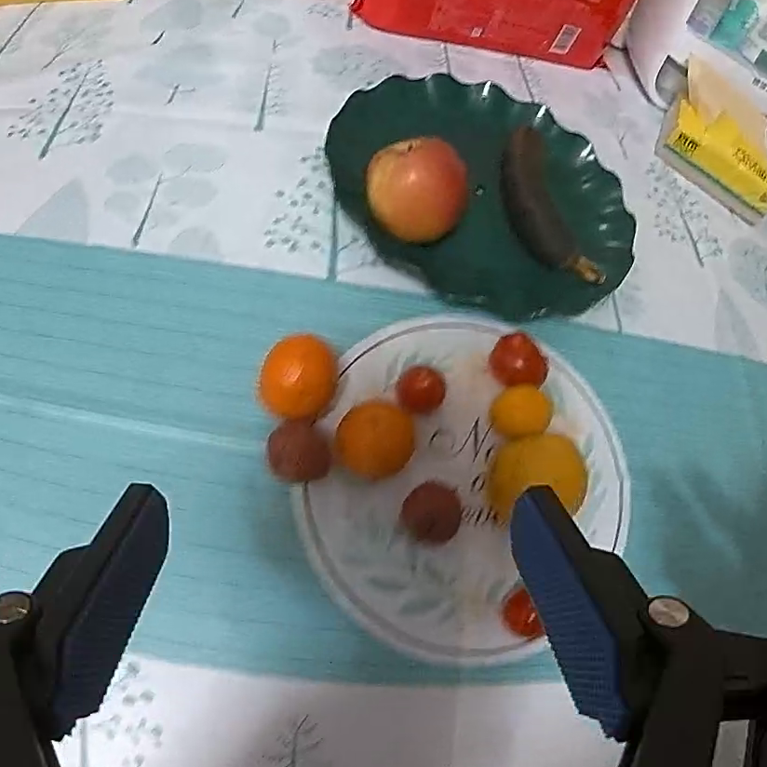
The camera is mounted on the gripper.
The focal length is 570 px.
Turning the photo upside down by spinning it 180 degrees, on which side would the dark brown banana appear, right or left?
left
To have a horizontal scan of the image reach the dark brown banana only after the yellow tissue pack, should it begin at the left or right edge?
right
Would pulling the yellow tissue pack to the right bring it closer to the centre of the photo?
no
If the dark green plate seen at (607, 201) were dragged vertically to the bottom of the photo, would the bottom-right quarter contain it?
yes
